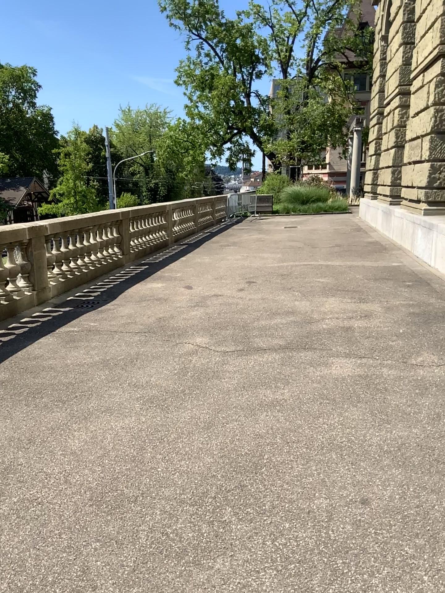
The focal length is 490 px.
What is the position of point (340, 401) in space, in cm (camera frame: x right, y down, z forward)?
(81, 76, 337)

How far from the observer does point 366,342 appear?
4.50m

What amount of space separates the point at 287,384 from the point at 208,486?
1.34 meters

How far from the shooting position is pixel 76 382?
3.86 metres

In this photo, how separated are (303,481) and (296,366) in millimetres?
1583

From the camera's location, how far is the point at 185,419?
3135mm

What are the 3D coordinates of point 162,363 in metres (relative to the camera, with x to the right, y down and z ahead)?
(-0.50, 0.62, 4.15)

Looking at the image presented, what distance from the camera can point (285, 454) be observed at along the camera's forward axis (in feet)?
8.91

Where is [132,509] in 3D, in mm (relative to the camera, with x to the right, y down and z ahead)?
(-416, 1023, 2295)

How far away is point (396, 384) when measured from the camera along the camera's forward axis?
11.9ft

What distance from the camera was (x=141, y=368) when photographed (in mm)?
4066

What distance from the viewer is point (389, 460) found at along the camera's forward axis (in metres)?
2.65

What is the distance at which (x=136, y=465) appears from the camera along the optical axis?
266 centimetres

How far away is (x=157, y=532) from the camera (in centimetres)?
214

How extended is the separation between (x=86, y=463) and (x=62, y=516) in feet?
1.48

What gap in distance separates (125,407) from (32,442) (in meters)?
0.63

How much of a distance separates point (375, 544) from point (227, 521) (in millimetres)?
630
